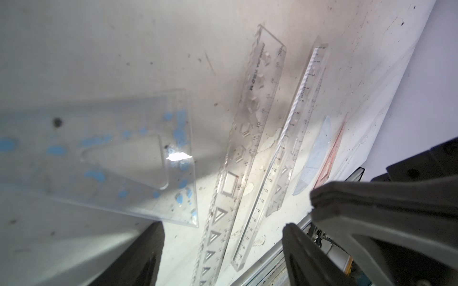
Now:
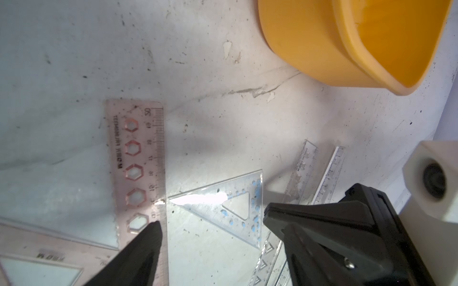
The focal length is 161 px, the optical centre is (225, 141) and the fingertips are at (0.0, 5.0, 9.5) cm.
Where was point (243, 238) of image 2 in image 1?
[162, 215]
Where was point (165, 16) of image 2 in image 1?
out of view
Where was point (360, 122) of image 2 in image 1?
[350, 7]
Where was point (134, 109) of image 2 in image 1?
out of view
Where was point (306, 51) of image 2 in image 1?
out of view
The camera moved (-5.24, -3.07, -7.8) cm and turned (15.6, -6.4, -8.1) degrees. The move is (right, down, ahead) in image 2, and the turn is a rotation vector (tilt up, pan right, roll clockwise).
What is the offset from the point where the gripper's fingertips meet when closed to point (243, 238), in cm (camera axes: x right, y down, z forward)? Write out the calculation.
Same point in image 1: (162, 215)
Lens distortion: small
With the camera's turn undone = (162, 215) rotated by (-15.6, 6.4, 8.1) degrees = (159, 262)
Parallax in x = 159 − 243 = -84 px
Pixels from centre = 159 − 225 = -66 px
Depth = (focal length × move right − pixels from centre × move ahead) / parallax = (161 × (-5.24) − (-66) × (-7.8)) / (-84) = (-843.64 − 514.8) / (-84) = -1358.44 / (-84) = 16.2 cm
Right of the camera ≈ 1.8 cm
Down from the camera ≈ 9.2 cm
From the fingertips = (right, down, depth) − fingertips = (1.8, 9.2, 16.2) − (0.0, 5.0, 9.5) = (1.8, 4.2, 6.7) cm
Between the fingers? no
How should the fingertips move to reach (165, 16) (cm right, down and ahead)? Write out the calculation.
Same point in image 1: out of view, so can't triangulate
Depth by eye ≈ 9.5 cm
Right of the camera ≈ -3.5 cm
Down from the camera ≈ -6.9 cm
From the fingertips = (right, down, depth) − fingertips = (-3.5, -6.9, 9.5) − (0.0, 5.0, 9.5) = (-3.5, -11.9, 0.0) cm
Between the fingers? no
